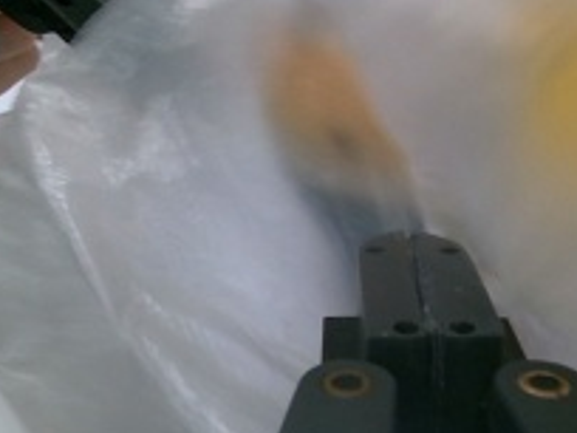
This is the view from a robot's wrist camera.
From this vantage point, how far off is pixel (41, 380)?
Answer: About 25.7 cm.
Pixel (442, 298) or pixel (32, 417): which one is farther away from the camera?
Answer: Pixel (32, 417).
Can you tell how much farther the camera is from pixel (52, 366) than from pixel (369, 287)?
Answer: About 16.7 cm.
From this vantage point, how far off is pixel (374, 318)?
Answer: About 8.3 cm.
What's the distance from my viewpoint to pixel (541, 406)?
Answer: About 6.2 cm.
